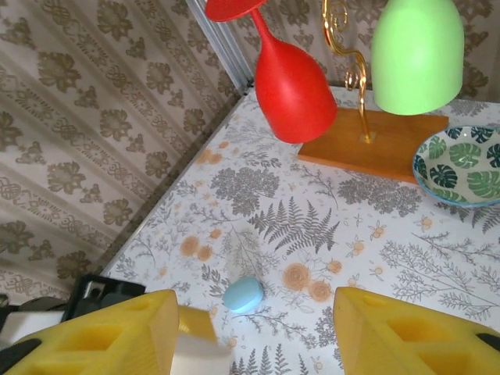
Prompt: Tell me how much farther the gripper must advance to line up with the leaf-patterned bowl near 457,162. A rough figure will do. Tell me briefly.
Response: Around 33 centimeters forward.

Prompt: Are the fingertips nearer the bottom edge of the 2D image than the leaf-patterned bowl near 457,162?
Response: Yes.

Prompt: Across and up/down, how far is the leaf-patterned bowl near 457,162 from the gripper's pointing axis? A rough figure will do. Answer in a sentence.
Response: Go 29 centimeters right and 7 centimeters down.

